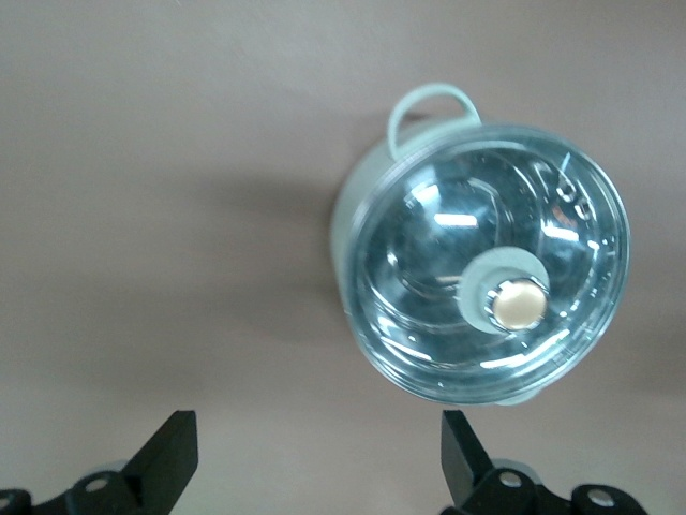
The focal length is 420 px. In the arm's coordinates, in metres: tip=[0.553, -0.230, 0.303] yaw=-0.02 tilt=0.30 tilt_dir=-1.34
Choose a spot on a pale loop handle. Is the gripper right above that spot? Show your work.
Pale loop handle: pixel (430, 90)
Spot straight below the gripper: (313, 213)
Error right in the picture ≈ 0.091 m
Error up in the picture ≈ 0.122 m
Picture right, in the arm's axes = (cos(yaw), sin(yaw)) = (cos(-0.02), sin(-0.02)) = (1.000, -0.020)
Picture up, in the arm's axes = (-sin(yaw), cos(yaw)) = (0.020, 1.000)
Move = error right * picture right + error up * picture up = 0.091 * (1.000, -0.020) + 0.122 * (0.020, 1.000) = (0.093, 0.120) m
Target = tip + move = (0.553, -0.230) + (0.093, 0.120) = (0.646, -0.110) m
Length of the move = sqrt(0.093^2 + 0.120^2) = 0.152 m
Lined up (within 0.02 m)? 0.152 >= 0.02, so no
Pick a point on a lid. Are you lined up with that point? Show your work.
Lid: pixel (487, 262)
Spot straight below the gripper: (313, 213)
Error right in the picture ≈ 0.127 m
Error up in the picture ≈ 0.003 m
Picture right, in the arm's axes = (cos(yaw), sin(yaw)) = (cos(-0.02), sin(-0.02)) = (1.000, -0.020)
Picture up, in the arm's axes = (-sin(yaw), cos(yaw)) = (0.020, 1.000)
Move = error right * picture right + error up * picture up = 0.127 * (1.000, -0.020) + 0.003 * (0.020, 1.000) = (0.127, 0.000) m
Target = tip + move = (0.553, -0.230) + (0.127, 0.000) = (0.680, -0.230) m
Length of the move = sqrt(0.127^2 + 0.000^2) = 0.127 m
Lined up (within 0.02 m)? 0.127 >= 0.02, so no
